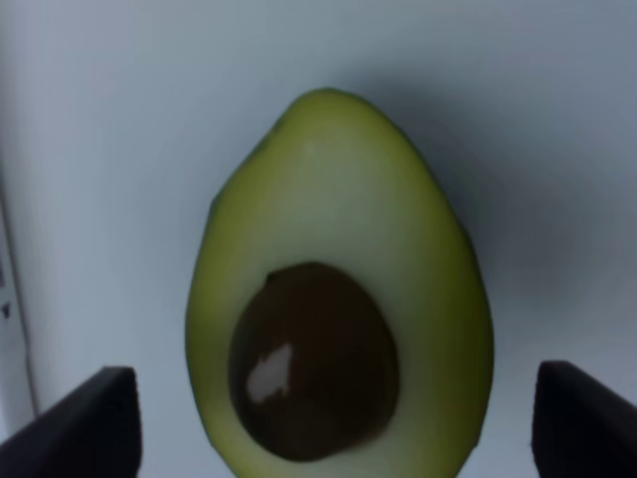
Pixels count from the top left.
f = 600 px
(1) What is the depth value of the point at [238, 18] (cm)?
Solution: About 13.5cm.
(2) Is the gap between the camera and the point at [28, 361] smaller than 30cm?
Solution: Yes.
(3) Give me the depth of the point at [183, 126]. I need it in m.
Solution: About 0.145m.
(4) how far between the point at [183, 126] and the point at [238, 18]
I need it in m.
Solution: About 0.028m.
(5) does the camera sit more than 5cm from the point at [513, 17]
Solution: Yes.
